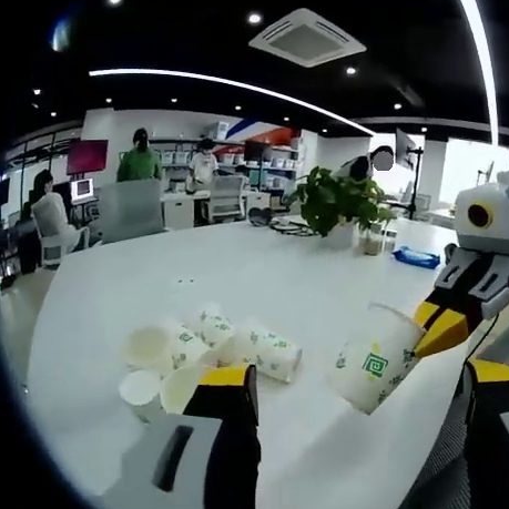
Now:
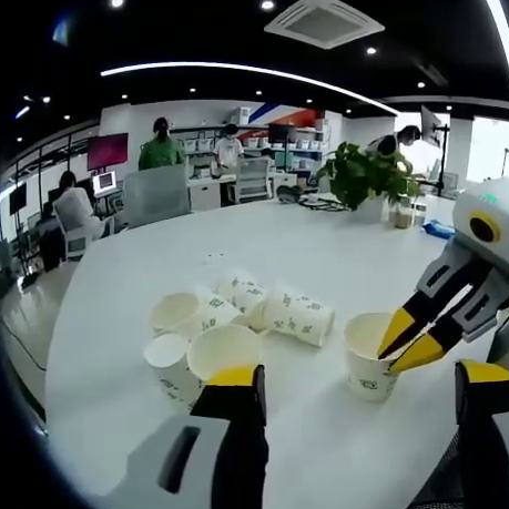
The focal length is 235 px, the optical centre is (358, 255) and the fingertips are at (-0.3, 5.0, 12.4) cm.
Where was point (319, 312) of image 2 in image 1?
[286, 350]
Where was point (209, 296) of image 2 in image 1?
[178, 330]
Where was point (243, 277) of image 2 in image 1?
[211, 311]
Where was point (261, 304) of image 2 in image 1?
[229, 340]
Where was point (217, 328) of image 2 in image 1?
[187, 368]
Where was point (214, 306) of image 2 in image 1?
[184, 341]
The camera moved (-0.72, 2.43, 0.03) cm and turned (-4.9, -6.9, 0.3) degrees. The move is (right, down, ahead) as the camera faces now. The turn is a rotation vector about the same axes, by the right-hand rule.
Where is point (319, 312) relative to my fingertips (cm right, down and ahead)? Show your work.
Match in image 1: (286, 350)
Lens distortion: too large to triangulate
Depth ≈ 28.4 cm
Right of the camera = (x - centre x) · depth / focal length = (319 - 358) · 28.4 / 235 = -4.7 cm
Down from the camera = (y - centre y) · depth / focal length = (312 - 255) · 28.4 / 235 = 6.9 cm
Offset = (right, down, depth) - fingertips = (-4.7, 6.9, 28.4) - (-0.3, 5.0, 12.4) = (-4.4, 1.9, 16.0) cm
Would the fingertips close on that exact spot? no
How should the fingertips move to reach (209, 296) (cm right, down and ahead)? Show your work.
Match in image 1: (178, 330)
Lens distortion: too large to triangulate
Depth ≈ 26.2 cm
Right of the camera ≈ -19.7 cm
Down from the camera ≈ 5.4 cm
Offset = (right, down, depth) - fingertips = (-19.7, 5.4, 26.2) - (-0.3, 5.0, 12.4) = (-19.4, 0.4, 13.8) cm
Would the fingertips close on that exact spot? no
